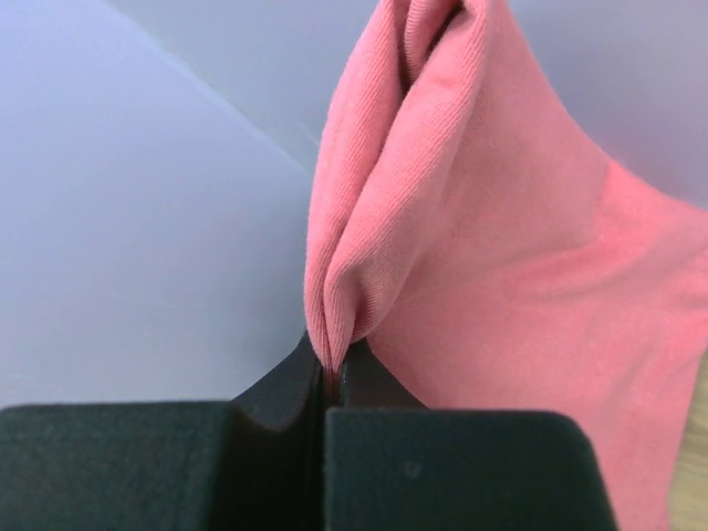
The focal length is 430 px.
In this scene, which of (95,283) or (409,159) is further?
(95,283)

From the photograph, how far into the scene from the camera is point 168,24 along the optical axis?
24.0 cm

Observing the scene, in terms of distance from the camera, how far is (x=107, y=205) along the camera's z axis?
0.869ft

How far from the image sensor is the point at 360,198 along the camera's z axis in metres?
0.099

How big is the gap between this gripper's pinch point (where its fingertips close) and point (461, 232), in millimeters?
60

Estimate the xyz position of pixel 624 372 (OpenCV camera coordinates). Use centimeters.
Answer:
(13.4, 5.1, 21.5)

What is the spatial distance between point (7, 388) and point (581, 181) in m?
0.317

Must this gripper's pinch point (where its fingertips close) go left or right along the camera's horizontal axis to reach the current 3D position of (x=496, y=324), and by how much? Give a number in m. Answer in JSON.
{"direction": "right", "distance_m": 0.066}

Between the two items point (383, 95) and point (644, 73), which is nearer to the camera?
point (383, 95)

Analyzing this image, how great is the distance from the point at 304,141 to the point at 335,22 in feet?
0.466

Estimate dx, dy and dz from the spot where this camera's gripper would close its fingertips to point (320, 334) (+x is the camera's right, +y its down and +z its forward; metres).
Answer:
(-0.002, -0.003, -0.045)

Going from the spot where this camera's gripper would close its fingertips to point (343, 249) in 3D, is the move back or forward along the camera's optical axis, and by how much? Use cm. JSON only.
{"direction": "back", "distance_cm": 5.3}

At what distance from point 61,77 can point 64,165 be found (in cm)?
4.7

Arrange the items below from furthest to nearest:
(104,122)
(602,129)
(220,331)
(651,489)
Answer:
(220,331), (104,122), (651,489), (602,129)

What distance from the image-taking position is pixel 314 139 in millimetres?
327

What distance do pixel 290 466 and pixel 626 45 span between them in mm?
178

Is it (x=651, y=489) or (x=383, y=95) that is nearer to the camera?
(x=383, y=95)

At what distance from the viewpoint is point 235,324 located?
1.181ft

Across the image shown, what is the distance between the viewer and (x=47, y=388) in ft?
0.839

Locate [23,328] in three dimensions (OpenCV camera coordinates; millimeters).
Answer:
(-188, 32, 241)

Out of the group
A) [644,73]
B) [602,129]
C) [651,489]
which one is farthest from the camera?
[651,489]

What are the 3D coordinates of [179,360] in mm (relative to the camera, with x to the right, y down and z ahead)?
(-133, 67, 324)

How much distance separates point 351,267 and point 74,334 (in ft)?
0.795

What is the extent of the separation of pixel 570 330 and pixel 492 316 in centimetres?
4.4

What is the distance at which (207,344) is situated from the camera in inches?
13.45

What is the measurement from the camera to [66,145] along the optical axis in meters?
0.242

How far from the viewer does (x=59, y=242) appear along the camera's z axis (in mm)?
248
